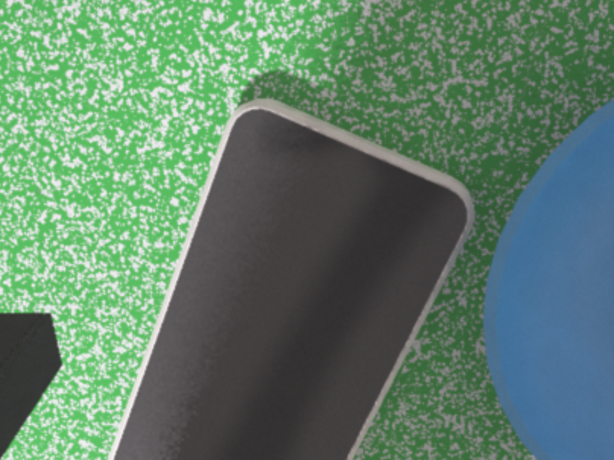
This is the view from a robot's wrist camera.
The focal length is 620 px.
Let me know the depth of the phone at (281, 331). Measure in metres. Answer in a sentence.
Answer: It's 0.183 m away.
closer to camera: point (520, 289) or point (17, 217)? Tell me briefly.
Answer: Going with point (520, 289).
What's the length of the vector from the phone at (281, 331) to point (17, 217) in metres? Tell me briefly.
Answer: Looks like 0.089 m.
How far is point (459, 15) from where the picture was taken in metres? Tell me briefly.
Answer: Close to 0.155 m.
